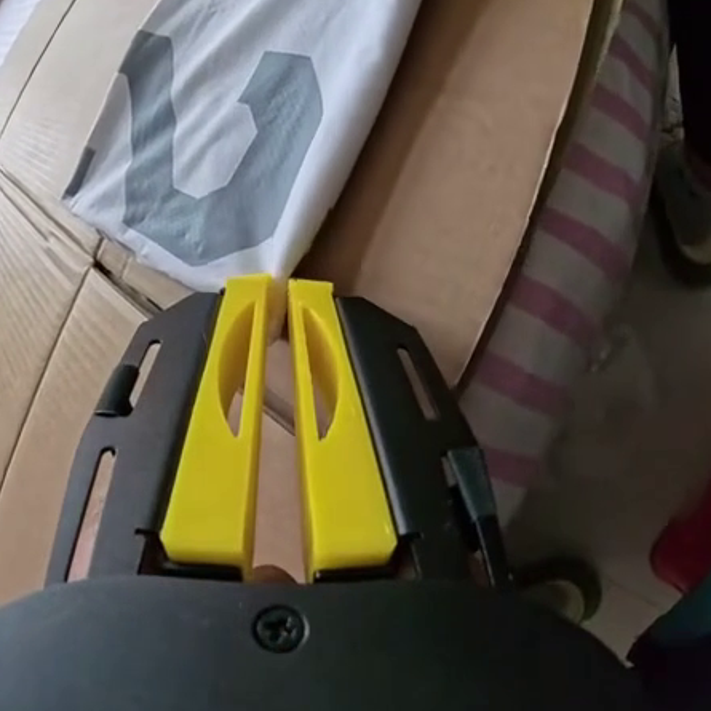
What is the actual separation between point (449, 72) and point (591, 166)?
4.03 inches

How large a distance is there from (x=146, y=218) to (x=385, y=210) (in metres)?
0.175

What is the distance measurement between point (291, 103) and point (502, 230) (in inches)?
6.07

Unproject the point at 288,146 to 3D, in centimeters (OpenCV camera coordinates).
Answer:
(-3.8, -12.6, 25.0)

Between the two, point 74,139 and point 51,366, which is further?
point 74,139

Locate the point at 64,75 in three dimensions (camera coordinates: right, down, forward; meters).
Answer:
(-0.418, -0.404, 0.477)

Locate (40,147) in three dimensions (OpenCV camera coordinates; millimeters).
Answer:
(-419, -272, 459)

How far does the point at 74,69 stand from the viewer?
0.462 m

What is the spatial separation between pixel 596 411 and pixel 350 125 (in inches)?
36.07

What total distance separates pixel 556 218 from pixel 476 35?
114mm

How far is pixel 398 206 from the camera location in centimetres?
23.0

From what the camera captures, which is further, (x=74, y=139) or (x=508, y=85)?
(x=74, y=139)

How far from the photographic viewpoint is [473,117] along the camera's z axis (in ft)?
0.704

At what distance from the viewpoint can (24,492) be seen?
340mm

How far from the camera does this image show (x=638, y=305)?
0.918 metres

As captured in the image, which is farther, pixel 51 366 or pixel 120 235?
pixel 51 366

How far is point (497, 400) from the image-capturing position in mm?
236

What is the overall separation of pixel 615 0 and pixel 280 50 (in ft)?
0.719

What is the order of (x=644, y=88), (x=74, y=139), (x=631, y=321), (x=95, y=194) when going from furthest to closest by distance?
(x=631, y=321), (x=74, y=139), (x=95, y=194), (x=644, y=88)

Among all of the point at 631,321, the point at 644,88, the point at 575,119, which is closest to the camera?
the point at 575,119

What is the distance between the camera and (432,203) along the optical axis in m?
0.223

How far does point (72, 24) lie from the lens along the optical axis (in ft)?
1.706

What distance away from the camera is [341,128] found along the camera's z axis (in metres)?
0.228
